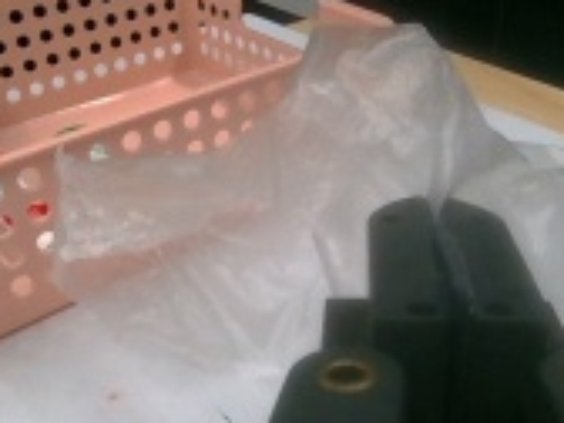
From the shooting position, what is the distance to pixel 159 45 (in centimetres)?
54.0

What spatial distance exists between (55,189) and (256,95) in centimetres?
10.2

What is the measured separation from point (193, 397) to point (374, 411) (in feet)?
0.75

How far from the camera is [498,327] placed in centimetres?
7.5

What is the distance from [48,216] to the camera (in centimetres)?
30.7

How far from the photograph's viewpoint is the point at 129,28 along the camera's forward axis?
524 mm

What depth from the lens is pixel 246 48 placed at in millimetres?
499

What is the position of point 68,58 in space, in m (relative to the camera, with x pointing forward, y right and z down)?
(0.508, -0.139, -0.101)

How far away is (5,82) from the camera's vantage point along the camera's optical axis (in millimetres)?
487

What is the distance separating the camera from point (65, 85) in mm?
510

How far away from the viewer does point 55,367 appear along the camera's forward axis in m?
0.30

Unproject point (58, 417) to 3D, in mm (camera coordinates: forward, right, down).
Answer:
(281, -82, 77)

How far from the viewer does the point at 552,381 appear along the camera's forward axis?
0.221 feet

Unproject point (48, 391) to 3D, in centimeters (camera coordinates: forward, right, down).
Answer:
(29.4, -8.9, 7.0)
